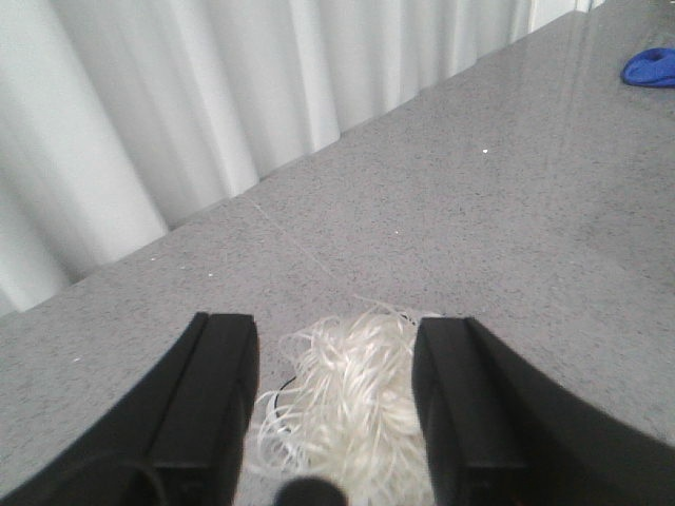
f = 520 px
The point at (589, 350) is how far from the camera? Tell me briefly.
The depth of the point at (589, 350) is 44.1 cm.
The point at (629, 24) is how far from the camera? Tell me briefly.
The depth of the point at (629, 24) is 85.3 cm.
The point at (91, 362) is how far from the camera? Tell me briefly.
The depth of the point at (91, 362) is 49.7 cm.
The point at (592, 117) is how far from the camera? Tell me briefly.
The depth of the point at (592, 117) is 68.3 cm.
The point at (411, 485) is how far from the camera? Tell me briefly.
The depth of the point at (411, 485) is 32.3 cm.
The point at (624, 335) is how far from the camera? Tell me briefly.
The depth of the point at (624, 335) is 44.8 cm.
